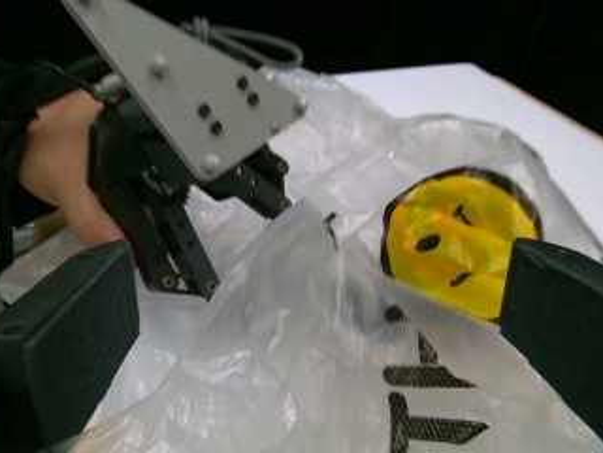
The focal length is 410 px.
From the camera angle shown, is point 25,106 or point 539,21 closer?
point 25,106

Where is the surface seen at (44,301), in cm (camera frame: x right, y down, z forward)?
(-4.1, 1.2, 6.2)

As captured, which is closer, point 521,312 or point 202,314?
point 521,312

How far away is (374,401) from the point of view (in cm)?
21.3

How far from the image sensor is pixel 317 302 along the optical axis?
0.803 ft

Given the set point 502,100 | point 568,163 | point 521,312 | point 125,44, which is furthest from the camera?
point 502,100

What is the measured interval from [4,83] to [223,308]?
16.6 cm

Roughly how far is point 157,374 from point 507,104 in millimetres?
477

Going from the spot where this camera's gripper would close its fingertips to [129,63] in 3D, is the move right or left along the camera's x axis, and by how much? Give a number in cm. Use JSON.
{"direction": "left", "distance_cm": 5.8}

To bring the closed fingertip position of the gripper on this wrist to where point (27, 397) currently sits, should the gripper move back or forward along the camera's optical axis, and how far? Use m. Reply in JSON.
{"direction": "back", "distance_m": 0.059}

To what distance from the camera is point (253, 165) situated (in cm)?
22.7

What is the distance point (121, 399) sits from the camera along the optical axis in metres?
0.199

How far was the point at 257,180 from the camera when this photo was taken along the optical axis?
0.225 meters

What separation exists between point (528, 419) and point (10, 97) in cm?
31.5

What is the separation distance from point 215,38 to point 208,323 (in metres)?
0.145

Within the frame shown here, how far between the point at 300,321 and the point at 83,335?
0.179 m

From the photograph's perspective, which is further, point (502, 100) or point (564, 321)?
point (502, 100)

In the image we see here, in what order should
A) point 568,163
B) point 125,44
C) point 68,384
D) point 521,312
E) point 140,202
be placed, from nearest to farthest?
point 68,384, point 521,312, point 125,44, point 140,202, point 568,163

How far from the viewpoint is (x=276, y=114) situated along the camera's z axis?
0.163 m

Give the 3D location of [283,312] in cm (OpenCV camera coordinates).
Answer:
(-1.1, 5.0, 24.0)

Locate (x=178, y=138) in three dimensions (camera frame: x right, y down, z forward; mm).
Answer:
(-43, -30, 140)

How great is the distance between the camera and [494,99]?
0.495 meters

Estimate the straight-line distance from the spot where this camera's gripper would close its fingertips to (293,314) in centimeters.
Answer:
13.5

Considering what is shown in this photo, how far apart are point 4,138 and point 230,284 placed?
0.141 m

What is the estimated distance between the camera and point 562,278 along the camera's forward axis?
7.5 centimetres

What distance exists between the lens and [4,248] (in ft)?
0.767

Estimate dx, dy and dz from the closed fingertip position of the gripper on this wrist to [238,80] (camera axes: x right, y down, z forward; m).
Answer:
(-0.027, -0.062, 0.041)
